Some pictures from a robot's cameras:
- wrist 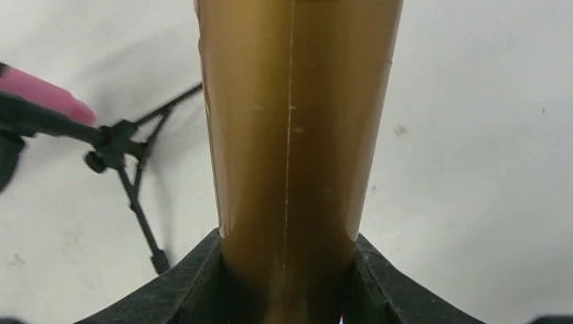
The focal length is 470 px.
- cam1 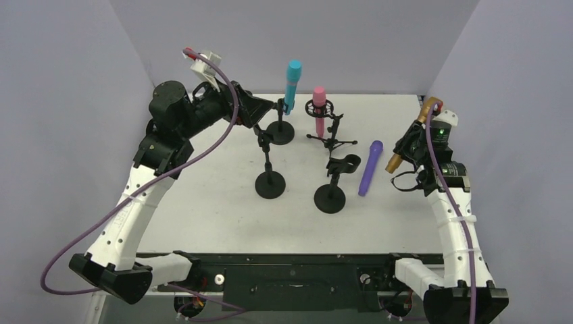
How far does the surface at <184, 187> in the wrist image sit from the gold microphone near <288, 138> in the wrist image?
380 mm
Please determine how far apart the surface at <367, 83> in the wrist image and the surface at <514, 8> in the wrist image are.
374 mm
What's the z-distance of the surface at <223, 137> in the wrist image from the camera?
84 mm
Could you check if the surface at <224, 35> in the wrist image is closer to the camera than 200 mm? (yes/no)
Yes
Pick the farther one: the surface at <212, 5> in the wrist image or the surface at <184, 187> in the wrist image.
The surface at <184, 187> in the wrist image
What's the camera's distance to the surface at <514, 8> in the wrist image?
388 mm
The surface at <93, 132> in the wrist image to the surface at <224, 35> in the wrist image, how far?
339 mm
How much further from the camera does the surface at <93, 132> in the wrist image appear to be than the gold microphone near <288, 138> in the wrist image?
301 mm
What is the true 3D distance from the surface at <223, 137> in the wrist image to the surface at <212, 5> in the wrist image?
23 mm
